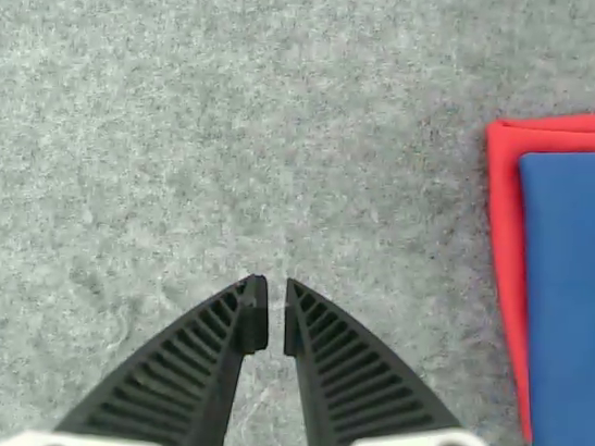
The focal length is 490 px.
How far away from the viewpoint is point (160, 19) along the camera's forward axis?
0.822ft

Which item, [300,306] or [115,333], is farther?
[115,333]

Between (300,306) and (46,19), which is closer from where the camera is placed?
(300,306)

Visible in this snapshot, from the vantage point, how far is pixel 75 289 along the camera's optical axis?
239 millimetres

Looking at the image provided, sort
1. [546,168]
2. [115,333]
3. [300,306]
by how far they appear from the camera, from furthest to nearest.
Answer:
[115,333] → [546,168] → [300,306]

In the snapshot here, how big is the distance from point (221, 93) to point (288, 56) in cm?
3.9

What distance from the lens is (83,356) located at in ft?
0.776

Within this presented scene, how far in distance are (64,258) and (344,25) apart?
0.180m

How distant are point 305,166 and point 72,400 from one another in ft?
0.512

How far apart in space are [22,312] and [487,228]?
0.745 feet

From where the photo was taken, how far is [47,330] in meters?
0.238

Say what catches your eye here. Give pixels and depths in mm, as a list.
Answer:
- blue shirt (583, 276): 200 mm

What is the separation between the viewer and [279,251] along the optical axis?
23.8cm

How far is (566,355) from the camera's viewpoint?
19.9cm

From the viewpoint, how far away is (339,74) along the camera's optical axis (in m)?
0.245

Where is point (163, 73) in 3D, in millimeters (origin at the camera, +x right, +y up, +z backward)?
(-68, 76, -248)

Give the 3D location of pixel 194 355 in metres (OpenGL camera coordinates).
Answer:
(-0.021, -0.027, -0.100)

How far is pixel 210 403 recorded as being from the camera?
3.58 inches
